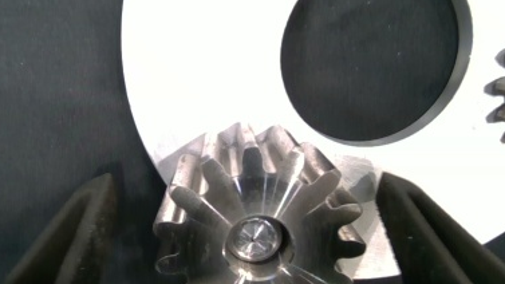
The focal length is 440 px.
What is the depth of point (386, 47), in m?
0.122
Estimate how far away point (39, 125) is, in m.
0.136
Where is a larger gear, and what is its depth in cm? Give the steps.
Location: (257, 213)
Edge pixels: (165, 195), (342, 264)
Size in pixels = sqrt((342 - 165)**2 + (264 - 195)**2) = 190 px
Actual size ~ 4.7 cm
Depth = focal length * actual size / size in pixels = 440 * 4.7 / 190 = 10.9 cm
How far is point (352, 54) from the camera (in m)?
0.122
